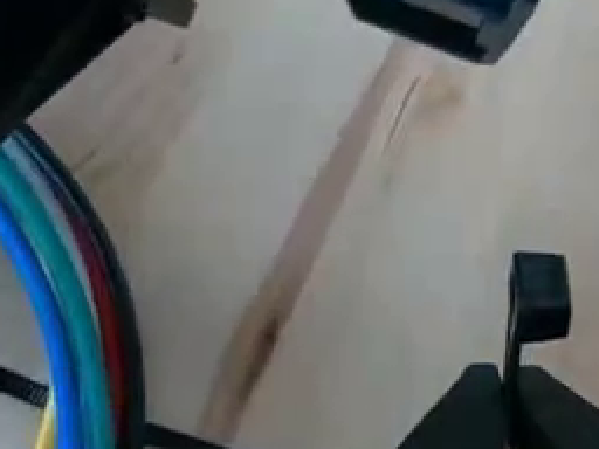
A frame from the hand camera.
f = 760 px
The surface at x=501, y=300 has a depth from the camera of 0.20 meters.
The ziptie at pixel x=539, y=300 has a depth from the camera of 0.10 meters.
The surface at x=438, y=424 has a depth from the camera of 0.08 meters.
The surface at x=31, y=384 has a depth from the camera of 0.17 meters.
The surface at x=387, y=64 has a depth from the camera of 0.23 meters.
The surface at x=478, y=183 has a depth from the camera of 0.21 meters.
